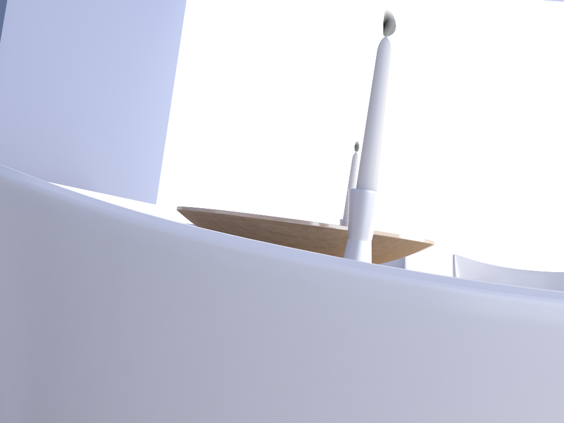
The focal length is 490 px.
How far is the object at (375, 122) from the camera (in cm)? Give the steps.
Endpoints: (384, 14), (360, 261)
True size: about 29.5 cm
Size in pixels = sqrt((384 - 360)^2 + (261 - 14)^2) = 248 px
Distance = focal length * true size / size in pixels = 490 * 29.5 / 248 = 58.3 cm
